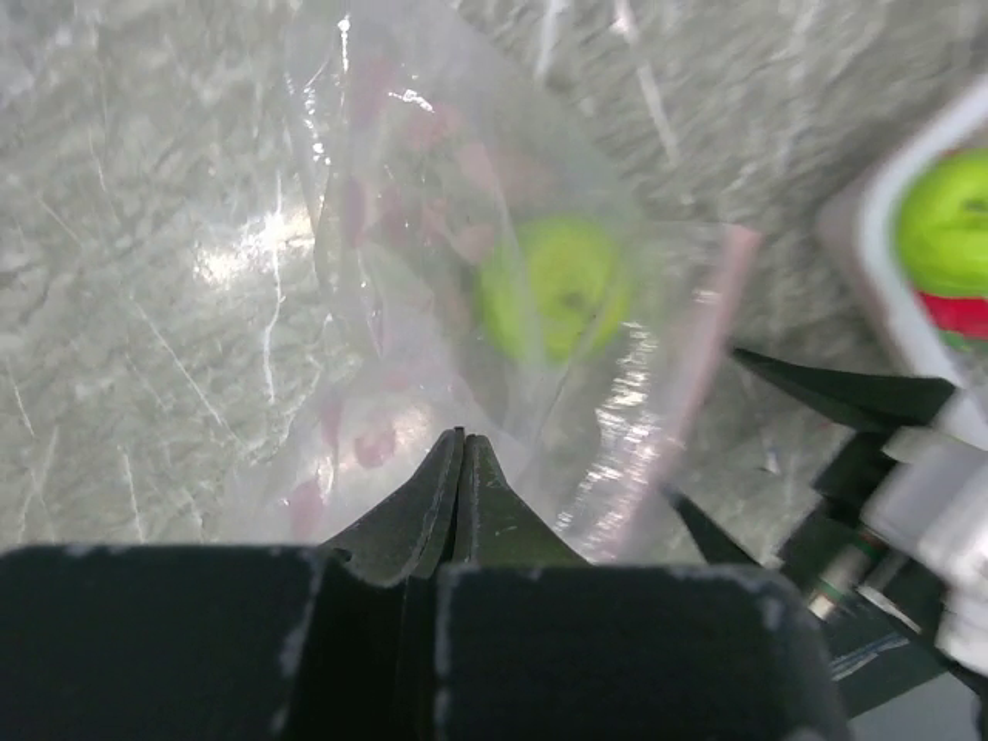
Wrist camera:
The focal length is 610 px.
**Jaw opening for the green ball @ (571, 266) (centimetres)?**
Close to 9.3 cm.

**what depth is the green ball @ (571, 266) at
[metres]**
Somewhere near 0.361 m.

